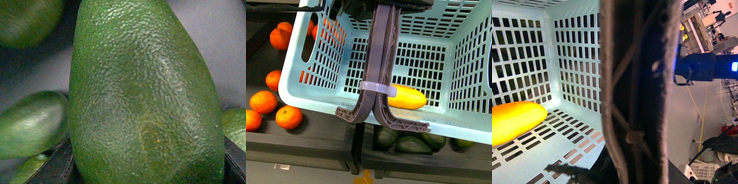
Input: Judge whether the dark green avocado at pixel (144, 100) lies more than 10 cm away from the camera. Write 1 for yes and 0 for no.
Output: 0
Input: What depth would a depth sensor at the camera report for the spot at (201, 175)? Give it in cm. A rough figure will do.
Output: 6 cm.
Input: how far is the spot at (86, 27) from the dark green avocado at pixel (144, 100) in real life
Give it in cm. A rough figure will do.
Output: Straight line: 3 cm.
